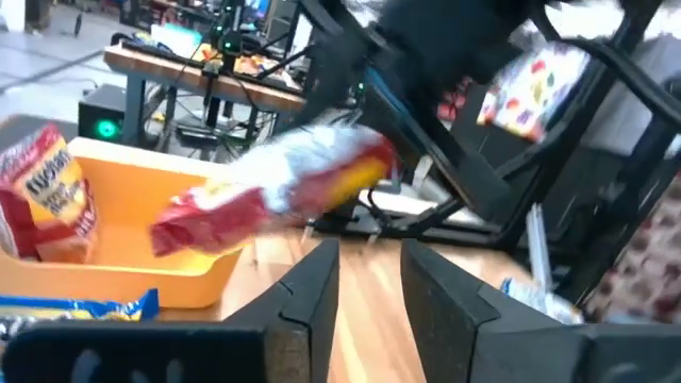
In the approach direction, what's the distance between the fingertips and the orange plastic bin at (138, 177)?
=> 26 centimeters
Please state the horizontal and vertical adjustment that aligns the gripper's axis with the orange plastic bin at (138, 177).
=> 23 centimeters left; 5 centimeters down
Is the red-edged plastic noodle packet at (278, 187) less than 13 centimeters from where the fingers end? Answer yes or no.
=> Yes
